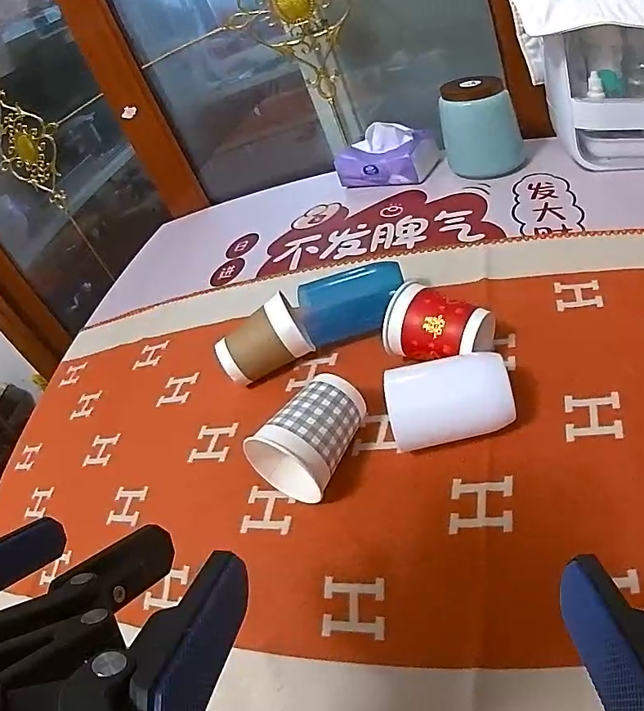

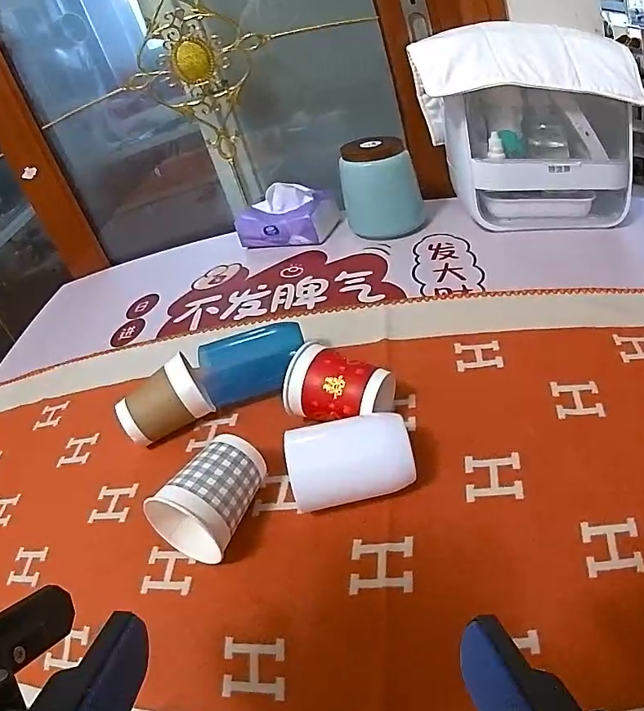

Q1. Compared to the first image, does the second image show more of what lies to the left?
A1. no

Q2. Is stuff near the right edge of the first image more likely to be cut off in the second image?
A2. no

